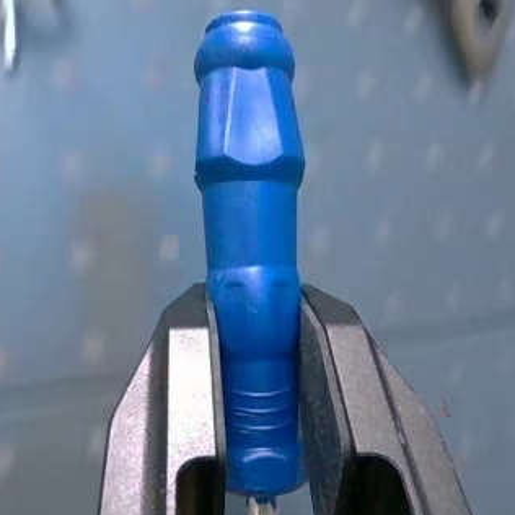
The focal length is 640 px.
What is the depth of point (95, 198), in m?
0.176
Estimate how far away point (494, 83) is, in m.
0.243
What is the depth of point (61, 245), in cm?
17.1
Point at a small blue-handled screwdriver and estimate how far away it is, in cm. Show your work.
Location: (248, 147)
Endpoints: (207, 277), (297, 276)
Apparent span = √((297 − 207)² + (277 − 276)²) = 90 px
Real span ≈ 2.4 cm
Distance = focal length × real span ÷ apparent span = 640 × 2.4 ÷ 90 = 17.1 cm
